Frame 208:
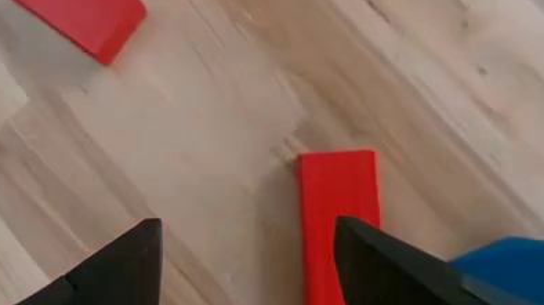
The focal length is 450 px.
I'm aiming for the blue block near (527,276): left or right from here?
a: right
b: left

a

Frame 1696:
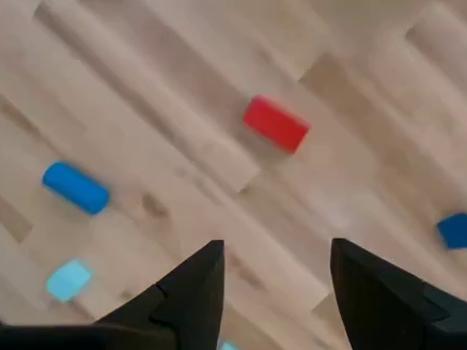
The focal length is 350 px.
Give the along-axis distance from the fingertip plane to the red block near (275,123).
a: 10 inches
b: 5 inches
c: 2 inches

a

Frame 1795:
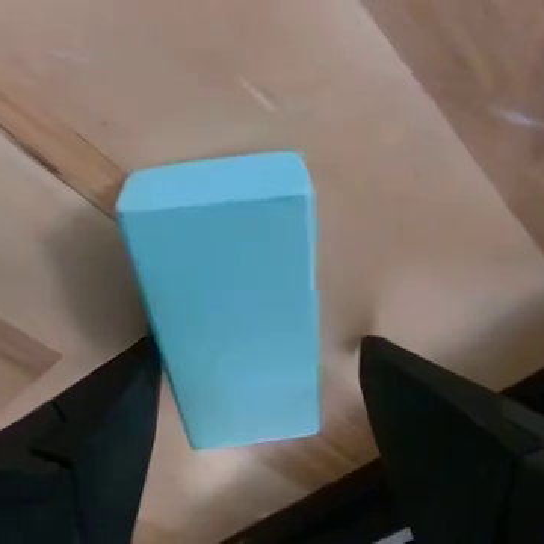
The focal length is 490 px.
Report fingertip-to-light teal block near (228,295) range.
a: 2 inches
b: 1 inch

b

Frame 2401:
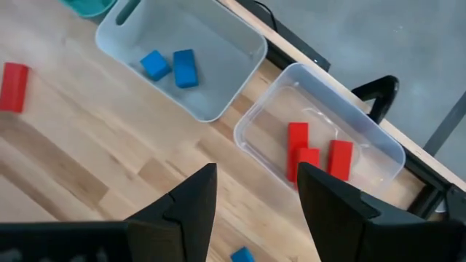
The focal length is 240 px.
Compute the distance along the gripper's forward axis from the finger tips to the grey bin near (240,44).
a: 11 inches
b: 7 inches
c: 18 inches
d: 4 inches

a

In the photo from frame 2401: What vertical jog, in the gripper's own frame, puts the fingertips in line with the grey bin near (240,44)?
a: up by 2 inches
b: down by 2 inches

a

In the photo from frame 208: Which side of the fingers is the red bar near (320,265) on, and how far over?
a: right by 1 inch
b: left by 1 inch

a

